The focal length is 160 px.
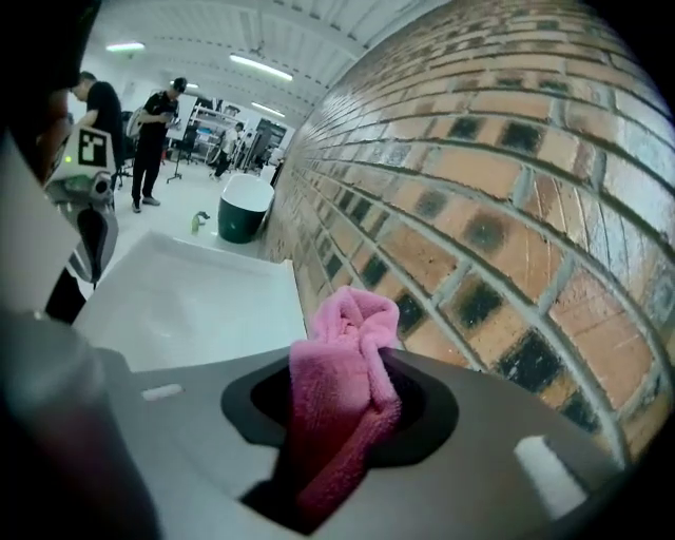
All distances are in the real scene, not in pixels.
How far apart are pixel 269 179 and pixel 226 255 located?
351.0 cm

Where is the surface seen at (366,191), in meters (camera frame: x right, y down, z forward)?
(0.052, -0.150, 0.293)

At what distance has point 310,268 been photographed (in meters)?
0.430

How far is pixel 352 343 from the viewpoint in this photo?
91 mm

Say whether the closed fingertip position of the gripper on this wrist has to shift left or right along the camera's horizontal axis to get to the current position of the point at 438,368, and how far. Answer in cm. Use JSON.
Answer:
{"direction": "right", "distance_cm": 5.7}

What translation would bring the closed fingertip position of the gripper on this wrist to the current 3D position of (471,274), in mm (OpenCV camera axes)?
(129, -47, 17)

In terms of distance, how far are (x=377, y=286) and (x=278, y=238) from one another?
0.906 metres

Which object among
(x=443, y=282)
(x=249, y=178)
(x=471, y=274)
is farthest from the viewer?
(x=249, y=178)

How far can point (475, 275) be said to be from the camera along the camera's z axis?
0.121 meters

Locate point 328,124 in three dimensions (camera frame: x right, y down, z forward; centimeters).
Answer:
(-6.9, -84.9, 75.9)

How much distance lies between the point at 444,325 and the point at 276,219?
1433 millimetres

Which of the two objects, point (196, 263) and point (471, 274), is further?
point (196, 263)

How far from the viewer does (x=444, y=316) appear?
13.7 cm

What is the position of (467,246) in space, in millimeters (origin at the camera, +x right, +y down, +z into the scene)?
(125, -21, 131)

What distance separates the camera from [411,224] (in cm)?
19.3

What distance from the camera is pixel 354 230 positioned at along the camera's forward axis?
29.7cm

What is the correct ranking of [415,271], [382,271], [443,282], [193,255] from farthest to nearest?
[193,255], [382,271], [415,271], [443,282]

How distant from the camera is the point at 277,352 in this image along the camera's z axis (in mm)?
85

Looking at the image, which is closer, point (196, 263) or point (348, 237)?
point (348, 237)

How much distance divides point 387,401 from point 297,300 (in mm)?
406

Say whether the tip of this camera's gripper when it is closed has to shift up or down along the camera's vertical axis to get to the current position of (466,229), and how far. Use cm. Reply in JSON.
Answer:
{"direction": "up", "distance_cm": 9.2}

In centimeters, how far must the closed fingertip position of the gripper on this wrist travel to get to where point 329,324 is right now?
1.7

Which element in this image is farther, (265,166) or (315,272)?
(265,166)

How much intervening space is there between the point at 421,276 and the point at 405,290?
2.5cm

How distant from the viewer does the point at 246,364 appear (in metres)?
0.067

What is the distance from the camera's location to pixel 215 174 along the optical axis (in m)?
3.419

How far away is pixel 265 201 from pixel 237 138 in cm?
361.5
